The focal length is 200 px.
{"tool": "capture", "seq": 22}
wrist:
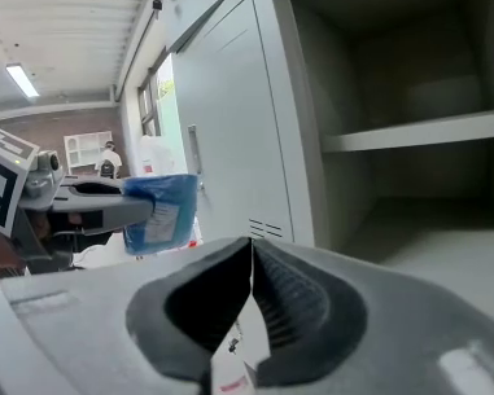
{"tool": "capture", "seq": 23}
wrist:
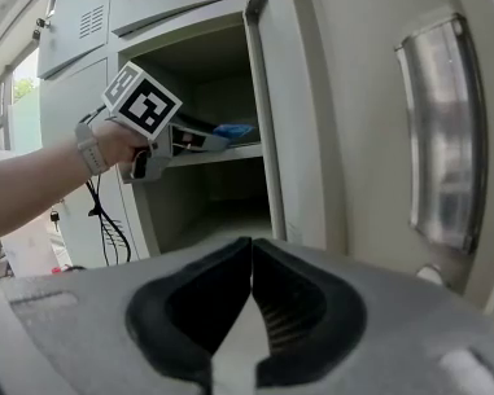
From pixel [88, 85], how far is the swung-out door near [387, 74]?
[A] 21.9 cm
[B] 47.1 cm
B
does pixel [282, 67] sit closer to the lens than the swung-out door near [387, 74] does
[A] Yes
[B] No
B
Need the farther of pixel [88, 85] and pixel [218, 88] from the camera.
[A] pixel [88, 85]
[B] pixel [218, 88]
B
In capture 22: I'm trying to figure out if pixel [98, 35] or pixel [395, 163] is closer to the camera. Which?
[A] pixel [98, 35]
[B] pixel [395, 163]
B
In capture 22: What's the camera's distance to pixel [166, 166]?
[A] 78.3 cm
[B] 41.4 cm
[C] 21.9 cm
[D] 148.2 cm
D
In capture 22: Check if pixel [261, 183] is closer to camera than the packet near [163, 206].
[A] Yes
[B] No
B
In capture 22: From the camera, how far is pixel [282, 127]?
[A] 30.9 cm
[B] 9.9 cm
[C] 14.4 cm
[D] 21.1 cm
D
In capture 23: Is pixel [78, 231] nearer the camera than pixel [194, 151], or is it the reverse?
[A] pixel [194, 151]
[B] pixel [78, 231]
A
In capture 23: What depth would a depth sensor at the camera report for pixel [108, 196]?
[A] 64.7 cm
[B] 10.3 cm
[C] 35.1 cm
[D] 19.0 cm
C
